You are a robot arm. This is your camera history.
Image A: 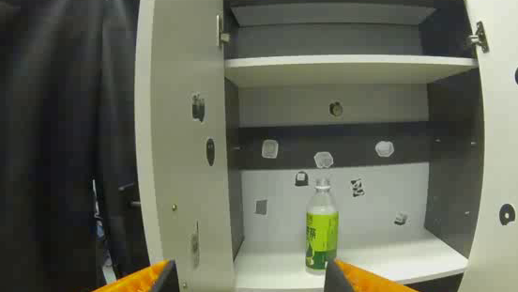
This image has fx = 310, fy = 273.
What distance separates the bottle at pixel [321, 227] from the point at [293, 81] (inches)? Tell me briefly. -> Best guess: 13.9 in.
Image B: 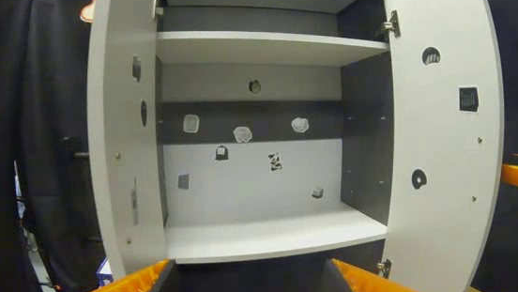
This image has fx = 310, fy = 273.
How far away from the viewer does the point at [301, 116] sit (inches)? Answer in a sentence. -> I'd say 30.6 in.
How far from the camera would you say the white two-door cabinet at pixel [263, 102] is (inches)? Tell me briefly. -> Roughly 29.5 in.
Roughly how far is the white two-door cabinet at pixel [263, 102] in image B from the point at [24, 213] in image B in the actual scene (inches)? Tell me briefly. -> Somewhere around 30.1 in.
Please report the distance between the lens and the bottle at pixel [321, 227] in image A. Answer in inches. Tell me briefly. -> Roughly 20.1 in.
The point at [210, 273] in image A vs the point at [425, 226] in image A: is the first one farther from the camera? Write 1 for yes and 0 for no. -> 0
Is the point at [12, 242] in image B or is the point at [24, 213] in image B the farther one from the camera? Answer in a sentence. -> That's the point at [24, 213] in image B.
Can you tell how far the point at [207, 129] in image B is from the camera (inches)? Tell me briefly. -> Approximately 28.4 in.
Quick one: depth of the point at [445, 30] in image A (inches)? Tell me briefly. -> 20.1 in from the camera.
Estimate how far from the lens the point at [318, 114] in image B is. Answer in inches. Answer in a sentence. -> It's about 31.0 in away.
